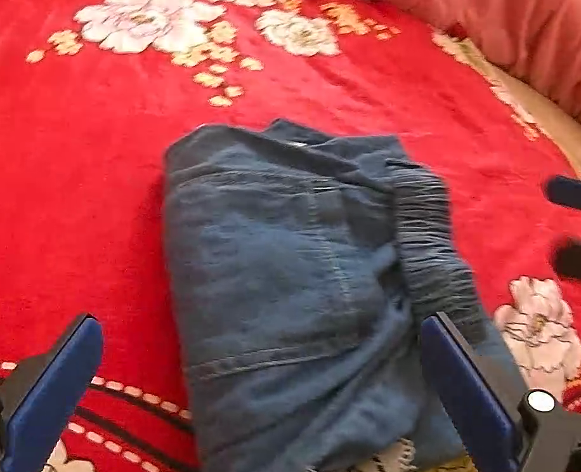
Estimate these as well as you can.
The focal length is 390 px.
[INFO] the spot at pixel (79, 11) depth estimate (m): 0.33
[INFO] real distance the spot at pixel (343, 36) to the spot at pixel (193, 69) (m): 0.24
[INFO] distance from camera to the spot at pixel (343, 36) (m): 0.45
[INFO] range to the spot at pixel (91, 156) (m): 0.22
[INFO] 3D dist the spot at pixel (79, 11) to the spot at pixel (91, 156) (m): 0.24
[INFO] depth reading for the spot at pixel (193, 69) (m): 0.31
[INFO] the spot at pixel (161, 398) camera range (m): 0.15
